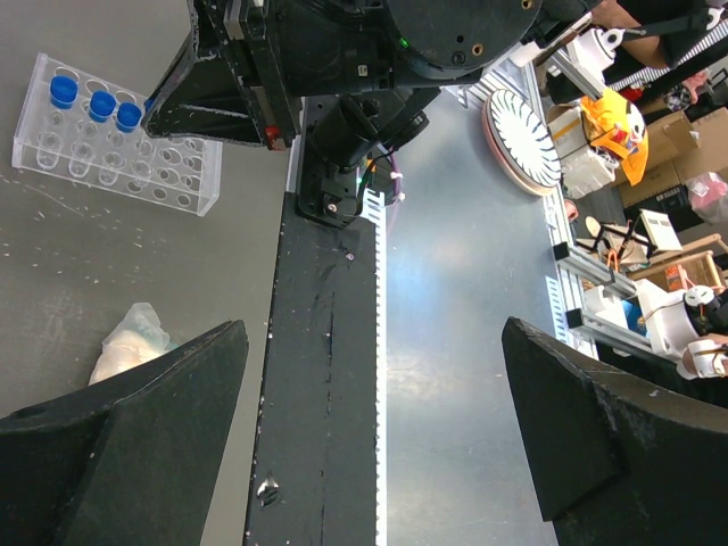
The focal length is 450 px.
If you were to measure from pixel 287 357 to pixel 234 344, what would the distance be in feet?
0.823

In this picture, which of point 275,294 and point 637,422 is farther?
point 275,294

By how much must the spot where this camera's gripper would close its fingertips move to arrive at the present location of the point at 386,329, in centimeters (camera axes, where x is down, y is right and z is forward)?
(3.9, 1.6, 31.5)

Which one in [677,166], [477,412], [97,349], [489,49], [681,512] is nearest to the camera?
[681,512]

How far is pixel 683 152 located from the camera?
3702 mm

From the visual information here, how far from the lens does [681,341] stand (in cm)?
85.9

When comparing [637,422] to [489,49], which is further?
[489,49]

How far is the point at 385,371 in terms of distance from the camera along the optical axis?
0.443 metres

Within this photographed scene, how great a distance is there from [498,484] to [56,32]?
1.958 ft

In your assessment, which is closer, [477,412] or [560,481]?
[560,481]

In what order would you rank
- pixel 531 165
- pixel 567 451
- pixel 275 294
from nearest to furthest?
pixel 567 451, pixel 275 294, pixel 531 165

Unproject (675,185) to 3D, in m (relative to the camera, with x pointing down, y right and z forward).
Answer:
(-0.739, 2.573, 3.705)

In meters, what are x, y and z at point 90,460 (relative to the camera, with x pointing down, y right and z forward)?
(0.029, -0.044, 0.069)

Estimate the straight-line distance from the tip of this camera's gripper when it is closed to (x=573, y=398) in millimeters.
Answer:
69

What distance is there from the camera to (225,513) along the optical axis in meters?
0.310

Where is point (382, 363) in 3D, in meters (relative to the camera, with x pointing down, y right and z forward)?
(0.089, 0.013, 0.444)

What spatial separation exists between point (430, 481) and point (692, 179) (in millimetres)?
4200

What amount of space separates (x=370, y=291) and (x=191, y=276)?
183 millimetres

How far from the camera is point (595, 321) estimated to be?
2.399 feet

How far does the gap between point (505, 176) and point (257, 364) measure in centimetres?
56.9

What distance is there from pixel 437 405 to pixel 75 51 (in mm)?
461

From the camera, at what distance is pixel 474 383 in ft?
1.712

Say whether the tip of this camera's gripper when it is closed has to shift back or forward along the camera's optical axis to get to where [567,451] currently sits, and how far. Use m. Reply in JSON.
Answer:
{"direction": "back", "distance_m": 0.050}

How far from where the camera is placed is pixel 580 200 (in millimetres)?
3368

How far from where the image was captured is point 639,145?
298.6cm

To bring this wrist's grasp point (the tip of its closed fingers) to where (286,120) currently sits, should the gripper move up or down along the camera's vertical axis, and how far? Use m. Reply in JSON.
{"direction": "up", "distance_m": 0.104}

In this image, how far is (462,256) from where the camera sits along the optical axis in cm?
59.8
